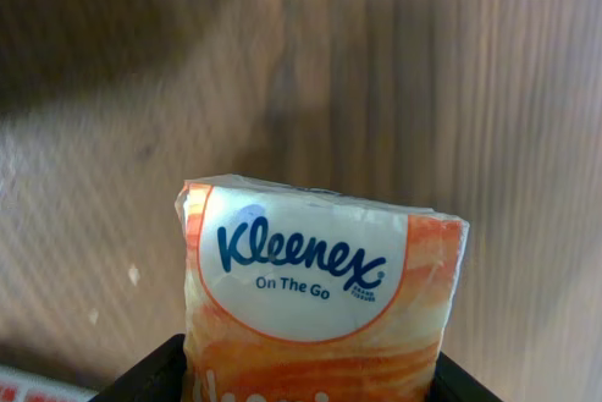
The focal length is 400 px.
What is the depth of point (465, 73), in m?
0.140
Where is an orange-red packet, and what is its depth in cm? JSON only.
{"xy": [321, 276], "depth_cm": 6.7}
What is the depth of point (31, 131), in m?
0.097
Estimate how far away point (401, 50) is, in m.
0.127
